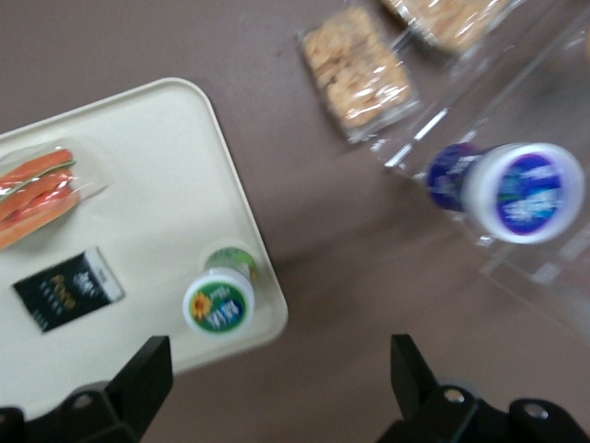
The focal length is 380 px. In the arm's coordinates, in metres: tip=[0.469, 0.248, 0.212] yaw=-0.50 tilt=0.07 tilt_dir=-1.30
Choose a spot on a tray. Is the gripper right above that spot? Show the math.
Tray: pixel (174, 204)
Going straight down, the gripper lands at: (287, 224)
Offset right in the picture ≈ -0.107 m
Offset up in the picture ≈ 0.023 m
Picture right, in the arm's axes = (cos(yaw), sin(yaw)) = (cos(-0.50), sin(-0.50)) = (0.878, -0.479)
Picture up, in the arm's axes = (-sin(yaw), cos(yaw)) = (0.479, 0.878)
Move = offset right × picture right + offset up × picture up = -0.107 × (0.878, -0.479) + 0.023 × (0.479, 0.878) = (-0.083, 0.071) m
New position = tip + move = (0.469, 0.248) + (-0.083, 0.071) = (0.386, 0.319) m
Distance to move = √((-0.083)² + 0.071²) = 0.109 m
Lined up (within 0.02 m)? 0.109 ≥ 0.02, so no
